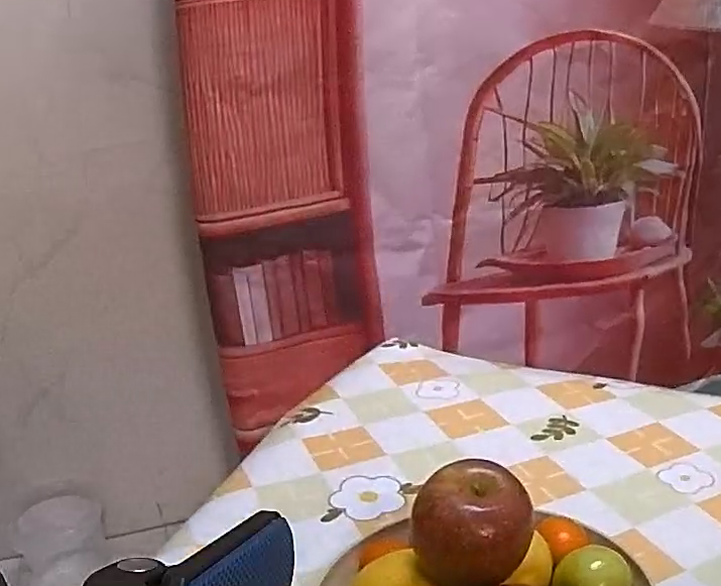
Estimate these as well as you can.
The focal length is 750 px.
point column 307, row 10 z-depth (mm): 848
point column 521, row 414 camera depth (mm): 634
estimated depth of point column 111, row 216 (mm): 1151
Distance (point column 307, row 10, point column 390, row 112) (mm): 166
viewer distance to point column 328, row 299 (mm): 966
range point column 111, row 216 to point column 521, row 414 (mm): 779
